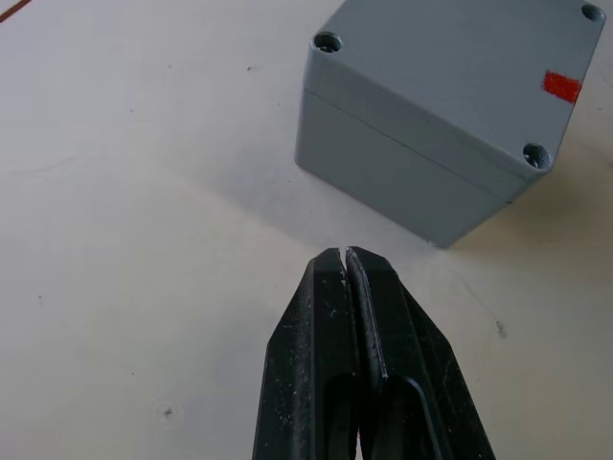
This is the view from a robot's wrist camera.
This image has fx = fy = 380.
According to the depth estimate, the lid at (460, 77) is 0.104 m from the camera.
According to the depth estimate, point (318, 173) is 0.148 m from the camera.
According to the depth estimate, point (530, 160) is 0.098 m from the camera.
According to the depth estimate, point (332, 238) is 0.142 m from the camera.
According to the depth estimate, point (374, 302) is 0.070 m from the camera.
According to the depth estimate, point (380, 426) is 0.061 m from the camera.
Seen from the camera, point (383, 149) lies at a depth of 0.118 m.
